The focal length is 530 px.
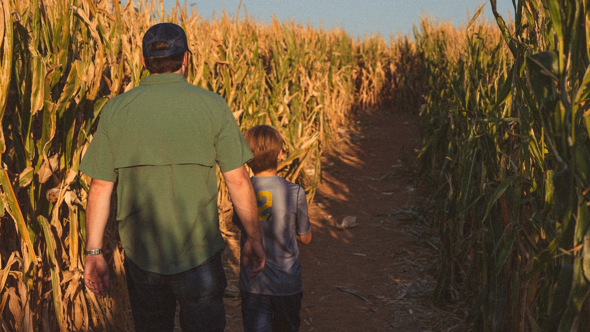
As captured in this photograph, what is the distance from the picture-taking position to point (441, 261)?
164 inches

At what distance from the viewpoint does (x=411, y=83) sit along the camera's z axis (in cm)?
1445

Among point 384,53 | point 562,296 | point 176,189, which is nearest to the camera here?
point 562,296

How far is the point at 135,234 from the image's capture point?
7.52 feet

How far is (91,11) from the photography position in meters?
3.58

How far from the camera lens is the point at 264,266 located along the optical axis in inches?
103

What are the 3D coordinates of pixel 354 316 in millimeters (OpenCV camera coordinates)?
(461, 1177, 4103)

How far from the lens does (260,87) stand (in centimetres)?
671

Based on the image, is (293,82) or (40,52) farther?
(293,82)

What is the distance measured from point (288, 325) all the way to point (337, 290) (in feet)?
6.24

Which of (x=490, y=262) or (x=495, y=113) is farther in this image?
(x=495, y=113)

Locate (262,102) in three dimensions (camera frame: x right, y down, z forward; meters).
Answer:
(-0.40, -0.79, 6.69)

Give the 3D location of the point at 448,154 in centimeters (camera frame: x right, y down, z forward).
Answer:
(141, -10, 480)

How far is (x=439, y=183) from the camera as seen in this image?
5075mm

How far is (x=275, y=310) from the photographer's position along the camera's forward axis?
273 centimetres

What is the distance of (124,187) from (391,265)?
3.33 meters

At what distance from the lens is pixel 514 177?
1863 mm

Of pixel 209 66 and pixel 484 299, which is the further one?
pixel 209 66

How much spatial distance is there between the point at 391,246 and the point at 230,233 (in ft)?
5.74

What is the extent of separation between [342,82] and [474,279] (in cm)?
862

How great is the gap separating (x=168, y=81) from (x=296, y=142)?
4701 millimetres

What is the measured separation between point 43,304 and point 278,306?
1.27 m

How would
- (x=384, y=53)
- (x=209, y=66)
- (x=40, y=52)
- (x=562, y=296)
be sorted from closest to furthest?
(x=562, y=296)
(x=40, y=52)
(x=209, y=66)
(x=384, y=53)
